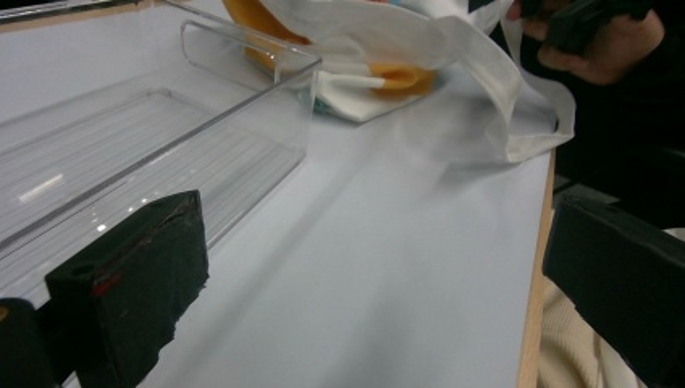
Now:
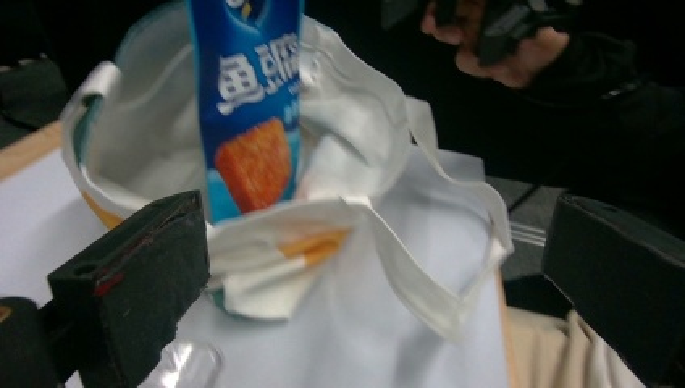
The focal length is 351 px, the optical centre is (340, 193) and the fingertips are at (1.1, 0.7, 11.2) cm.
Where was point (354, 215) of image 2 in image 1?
[438, 58]
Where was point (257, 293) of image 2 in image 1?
[340, 91]
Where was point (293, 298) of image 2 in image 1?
[367, 109]
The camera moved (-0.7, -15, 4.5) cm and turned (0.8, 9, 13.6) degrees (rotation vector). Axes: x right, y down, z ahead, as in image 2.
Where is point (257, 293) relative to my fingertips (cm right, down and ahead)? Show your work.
Same point in image 1: (340, 91)
Lens distortion: small
With the camera's turn undone = (340, 91) rotated by (-0.8, -9, -13.6) degrees = (261, 104)
Shift in y = 104 - 293 = -189 px
Pixels from centre = 104 - 193 = -89 px
Depth = (focal length × move down - pixels from centre × move ahead) / shift = (351 × (-15) - (-89) × 4.5) / (-189) = (-5265 - (-400.5)) / (-189) = -4864.5 / (-189) = 25.7 cm
Right of the camera = (x - centre x) × depth / focal length = (257 - 340) × 25.7 / 351 = -6.1 cm
Down from the camera = (y - centre y) × depth / focal length = (293 - 193) × 25.7 / 351 = 7.3 cm
Offset = (right, down, depth) - fingertips = (-6.1, 7.3, 25.7) - (1.1, 0.7, 11.2) = (-7.2, 6.6, 14.5) cm
Between the fingers? no
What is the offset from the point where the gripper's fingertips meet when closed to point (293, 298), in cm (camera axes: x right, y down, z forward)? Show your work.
Same point in image 1: (367, 109)
Lens distortion: small
With the camera's turn undone = (367, 109) rotated by (-0.8, -9, -13.6) degrees = (292, 116)
Shift in y = 116 - 298 = -182 px
Pixels from centre = 116 - 193 = -77 px
Depth = (focal length × move down - pixels from centre × move ahead) / shift = (351 × (-15) - (-77) × 4.5) / (-182) = (-5265 - (-346.5)) / (-182) = -4918.5 / (-182) = 27.0 cm
Right of the camera = (x - centre x) × depth / focal length = (293 - 340) × 27.0 / 351 = -3.6 cm
Down from the camera = (y - centre y) × depth / focal length = (298 - 193) × 27.0 / 351 = 8.1 cm
Offset = (right, down, depth) - fingertips = (-3.6, 8.1, 27.0) - (1.1, 0.7, 11.2) = (-4.7, 7.4, 15.8) cm
Between the fingers? no
